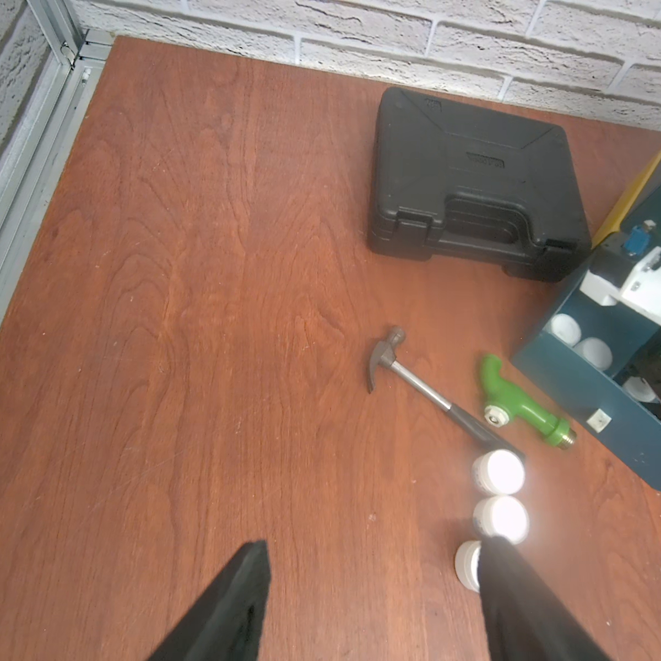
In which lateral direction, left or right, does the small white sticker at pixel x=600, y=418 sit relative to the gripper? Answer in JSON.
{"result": "right"}
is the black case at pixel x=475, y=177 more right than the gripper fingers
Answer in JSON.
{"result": true}
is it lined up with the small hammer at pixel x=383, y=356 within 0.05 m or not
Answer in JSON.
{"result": false}
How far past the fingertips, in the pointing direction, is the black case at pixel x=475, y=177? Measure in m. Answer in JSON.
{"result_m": 0.355}
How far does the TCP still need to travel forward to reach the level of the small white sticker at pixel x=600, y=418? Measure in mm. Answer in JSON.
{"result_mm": 213}
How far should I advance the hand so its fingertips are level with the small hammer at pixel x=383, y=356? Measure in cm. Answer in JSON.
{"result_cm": 24.2}
